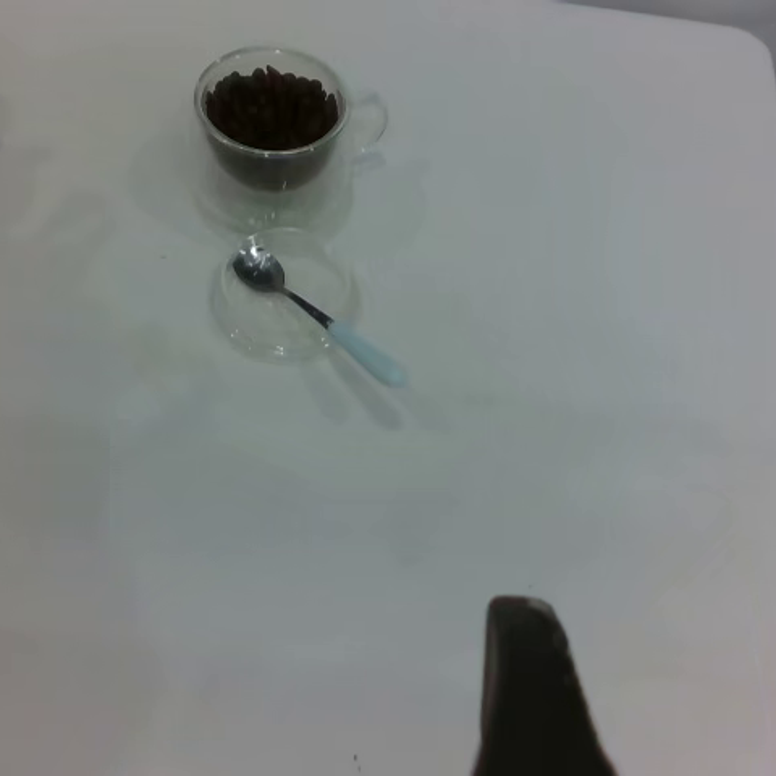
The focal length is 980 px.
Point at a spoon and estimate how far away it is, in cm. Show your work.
Position in the image: (257, 265)
Edge pixels: (238, 252), (403, 384)
Span in the image = √((403 - 238)² + (384 - 252)²) = 211 px
Real span ≈ 12.8 cm
Distance = focal length · real span / span in the image = 980 · 12.8 / 211 = 59.5 cm
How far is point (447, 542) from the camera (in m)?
0.496
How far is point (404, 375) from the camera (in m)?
0.549
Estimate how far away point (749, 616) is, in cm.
48.5
